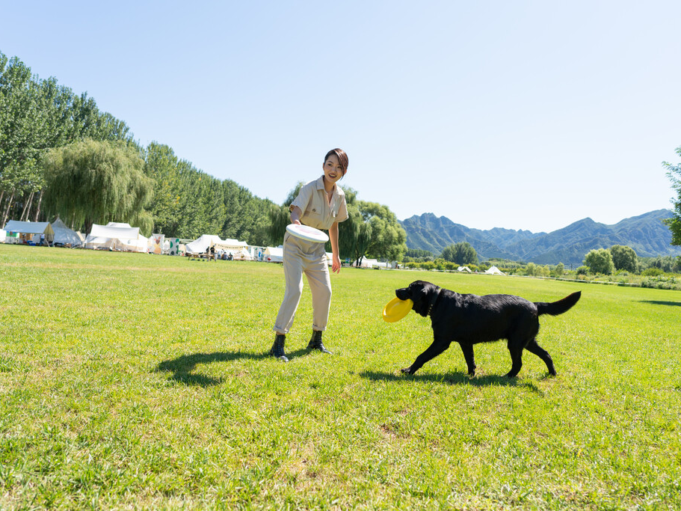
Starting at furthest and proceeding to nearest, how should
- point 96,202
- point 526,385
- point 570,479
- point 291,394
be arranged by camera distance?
point 96,202
point 526,385
point 291,394
point 570,479

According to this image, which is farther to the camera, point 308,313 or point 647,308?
point 647,308

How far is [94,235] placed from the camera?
1592 inches

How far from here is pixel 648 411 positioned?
3.36 meters

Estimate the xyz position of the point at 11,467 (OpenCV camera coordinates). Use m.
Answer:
(-1.72, 1.11, 1.94)

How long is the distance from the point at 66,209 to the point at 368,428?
1696 inches

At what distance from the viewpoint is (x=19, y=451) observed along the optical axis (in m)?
2.08

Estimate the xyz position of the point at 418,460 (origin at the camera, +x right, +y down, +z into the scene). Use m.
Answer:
(0.48, 1.26, 2.25)

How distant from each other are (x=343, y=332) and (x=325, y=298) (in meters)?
1.62

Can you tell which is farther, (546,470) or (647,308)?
(647,308)

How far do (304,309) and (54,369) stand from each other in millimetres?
5616

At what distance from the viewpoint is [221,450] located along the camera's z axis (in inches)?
88.0

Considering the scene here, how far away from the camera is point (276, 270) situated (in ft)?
92.3

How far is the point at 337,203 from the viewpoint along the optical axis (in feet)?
16.0

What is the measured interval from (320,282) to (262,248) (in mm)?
58384

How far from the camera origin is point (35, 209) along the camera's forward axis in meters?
54.3

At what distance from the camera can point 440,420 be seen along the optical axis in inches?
112

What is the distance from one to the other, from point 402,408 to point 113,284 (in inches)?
400

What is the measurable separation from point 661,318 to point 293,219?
1327 centimetres

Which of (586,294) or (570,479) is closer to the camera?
(570,479)

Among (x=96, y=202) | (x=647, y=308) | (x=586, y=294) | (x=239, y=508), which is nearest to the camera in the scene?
(x=239, y=508)

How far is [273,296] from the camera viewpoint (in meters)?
10.7

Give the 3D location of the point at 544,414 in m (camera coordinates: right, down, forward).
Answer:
(1.73, 1.35, 3.10)
